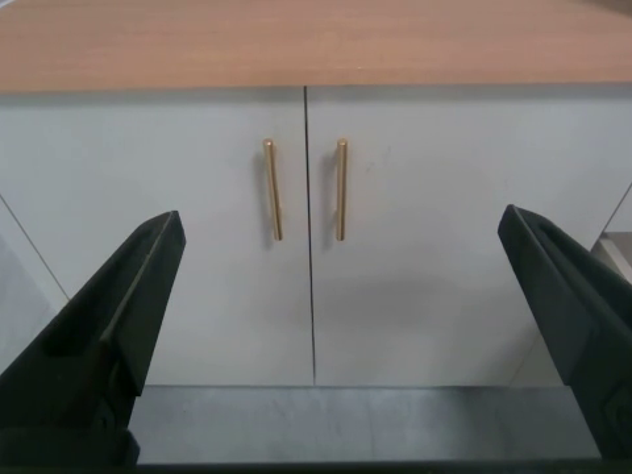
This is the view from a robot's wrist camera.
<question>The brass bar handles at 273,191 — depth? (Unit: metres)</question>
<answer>0.486</answer>
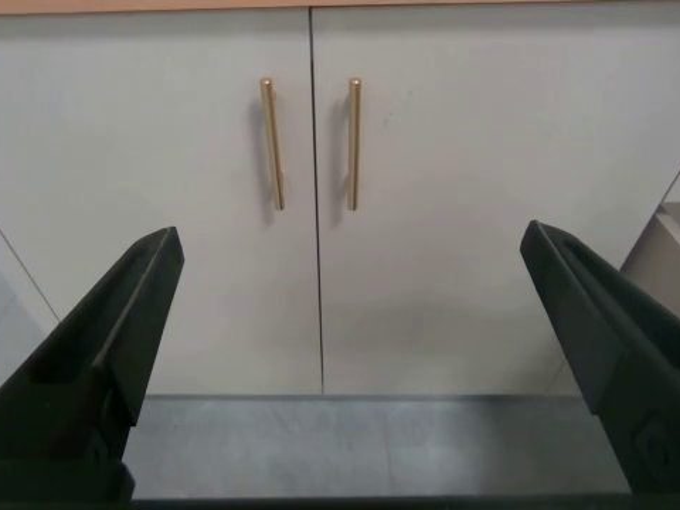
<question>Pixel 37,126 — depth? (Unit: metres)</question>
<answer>0.423</answer>
